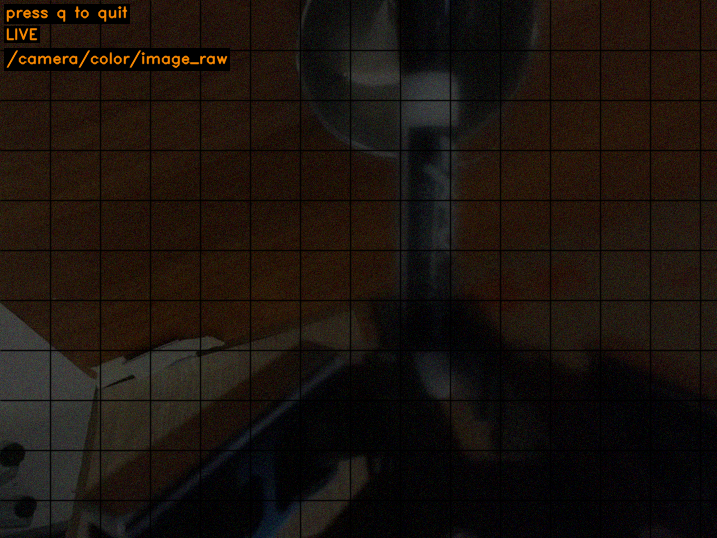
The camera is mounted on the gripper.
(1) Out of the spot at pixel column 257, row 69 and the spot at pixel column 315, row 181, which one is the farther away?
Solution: the spot at pixel column 315, row 181
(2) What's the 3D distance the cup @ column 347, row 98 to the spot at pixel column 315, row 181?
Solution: 8.7 centimeters
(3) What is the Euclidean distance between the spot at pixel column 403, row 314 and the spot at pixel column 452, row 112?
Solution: 5.6 centimeters
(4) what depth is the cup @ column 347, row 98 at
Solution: 26.1 centimeters
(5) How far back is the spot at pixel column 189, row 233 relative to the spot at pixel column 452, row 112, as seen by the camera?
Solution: 21.0 centimeters
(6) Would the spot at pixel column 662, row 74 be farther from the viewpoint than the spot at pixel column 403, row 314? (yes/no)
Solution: yes
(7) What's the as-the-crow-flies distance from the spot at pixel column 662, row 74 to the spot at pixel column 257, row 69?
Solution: 23.4 centimeters
